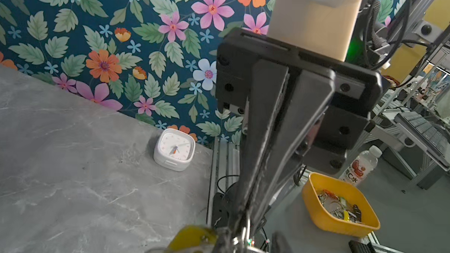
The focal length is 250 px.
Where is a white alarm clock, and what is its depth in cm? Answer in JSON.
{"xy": [175, 149], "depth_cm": 61.4}
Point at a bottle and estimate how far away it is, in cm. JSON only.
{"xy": [363, 165], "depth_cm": 89.6}
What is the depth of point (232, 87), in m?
0.18
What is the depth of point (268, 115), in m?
0.13
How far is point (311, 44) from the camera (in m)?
0.16
